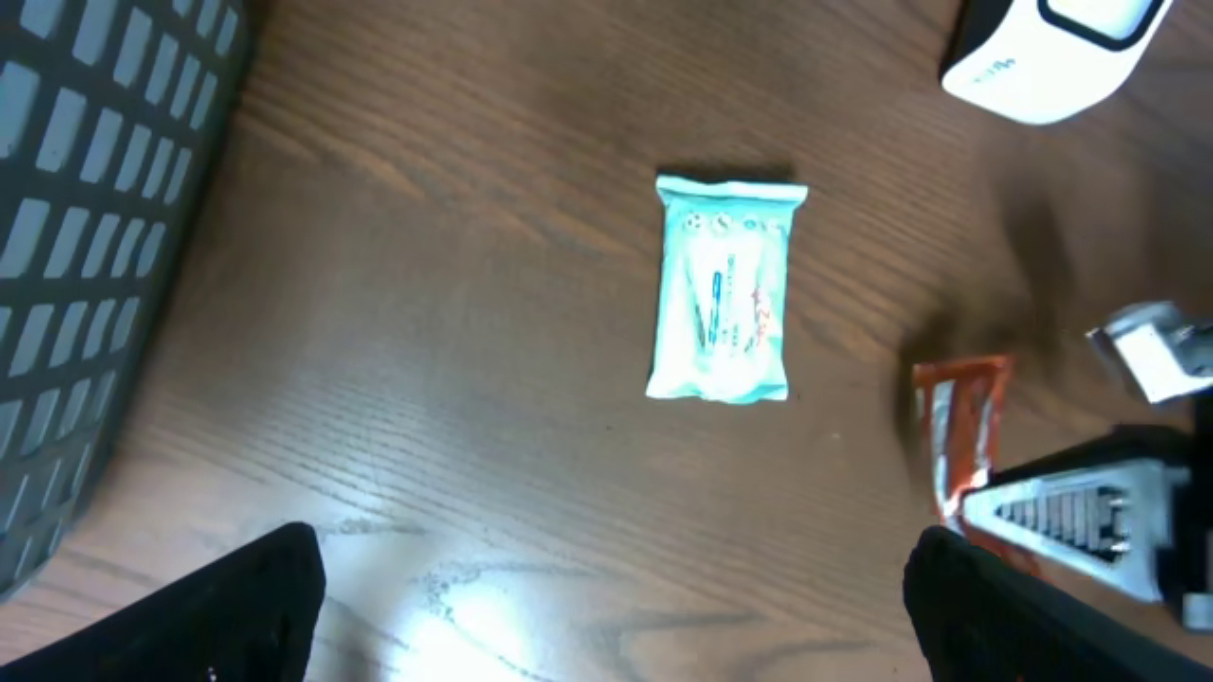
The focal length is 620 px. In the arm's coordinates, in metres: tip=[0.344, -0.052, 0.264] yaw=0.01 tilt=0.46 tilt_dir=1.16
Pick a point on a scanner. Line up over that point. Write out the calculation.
Scanner: pixel (1052, 46)
Spot straight below the gripper: (516, 380)
Error right in the image ≈ 0.298 m
Error up in the image ≈ 0.195 m
Image right, in the arm's axes = (cos(yaw), sin(yaw)) = (cos(0.01), sin(0.01)) = (1.000, 0.010)
Image up, in the arm's axes = (-sin(yaw), cos(yaw)) = (-0.010, 1.000)
Move = error right * image right + error up * image up = 0.298 * (1.000, 0.010) + 0.195 * (-0.010, 1.000) = (0.296, 0.198) m
Goal = tip + move = (0.344, -0.052) + (0.296, 0.198) = (0.640, 0.146) m
Distance to move = sqrt(0.296^2 + 0.198^2) = 0.356 m
Lined up already (within 0.02 m)? 0.356 >= 0.02, so no
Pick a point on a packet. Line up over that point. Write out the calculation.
Packet: pixel (961, 427)
Spot straight below the gripper: (516, 380)
Error right in the image ≈ 0.234 m
Error up in the image ≈ -0.019 m
Image right, in the arm's axes = (cos(yaw), sin(yaw)) = (cos(0.01), sin(0.01)) = (1.000, 0.010)
Image up, in the arm's axes = (-sin(yaw), cos(yaw)) = (-0.010, 1.000)
Move = error right * image right + error up * image up = 0.234 * (1.000, 0.010) + (-0.019) * (-0.010, 1.000) = (0.234, -0.017) m
Goal = tip + move = (0.344, -0.052) + (0.234, -0.017) = (0.578, -0.069) m
Distance to move = sqrt(0.234^2 + (-0.017)^2) = 0.235 m
Lined up already (within 0.02 m)? 0.235 >= 0.02, so no
